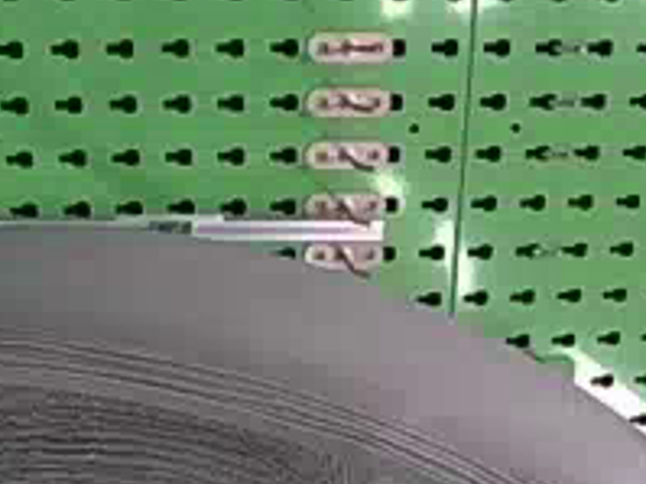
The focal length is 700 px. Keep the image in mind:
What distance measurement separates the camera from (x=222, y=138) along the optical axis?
0.66 m

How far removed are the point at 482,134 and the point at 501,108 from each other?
3.0 cm

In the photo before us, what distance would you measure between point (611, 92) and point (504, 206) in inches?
5.77

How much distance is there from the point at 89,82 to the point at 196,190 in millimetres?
139

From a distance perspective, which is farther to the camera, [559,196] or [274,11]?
[559,196]

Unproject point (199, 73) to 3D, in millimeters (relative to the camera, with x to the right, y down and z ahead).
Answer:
(-114, -155, 636)

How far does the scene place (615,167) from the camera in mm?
720

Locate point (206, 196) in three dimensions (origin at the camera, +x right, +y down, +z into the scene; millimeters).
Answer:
(-114, -44, 668)

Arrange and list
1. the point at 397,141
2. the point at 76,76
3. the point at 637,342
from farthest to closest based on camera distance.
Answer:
the point at 637,342 → the point at 397,141 → the point at 76,76

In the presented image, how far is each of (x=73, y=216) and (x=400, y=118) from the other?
328mm

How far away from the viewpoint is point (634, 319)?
30.40 inches

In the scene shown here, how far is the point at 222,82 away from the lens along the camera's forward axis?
25.25 inches

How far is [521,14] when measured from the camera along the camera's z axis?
664mm

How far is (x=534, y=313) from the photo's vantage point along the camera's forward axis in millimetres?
754

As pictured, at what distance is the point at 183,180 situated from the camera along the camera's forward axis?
2.168ft

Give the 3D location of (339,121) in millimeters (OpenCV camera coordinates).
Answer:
(14, -114, 667)

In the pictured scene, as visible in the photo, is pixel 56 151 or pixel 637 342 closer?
pixel 56 151

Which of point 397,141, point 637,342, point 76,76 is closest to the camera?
point 76,76

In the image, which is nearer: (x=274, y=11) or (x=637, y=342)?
(x=274, y=11)

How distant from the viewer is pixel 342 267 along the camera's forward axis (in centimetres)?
70.9

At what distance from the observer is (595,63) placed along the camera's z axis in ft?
2.25

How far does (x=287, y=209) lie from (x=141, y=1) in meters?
0.24

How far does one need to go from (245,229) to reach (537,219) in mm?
295
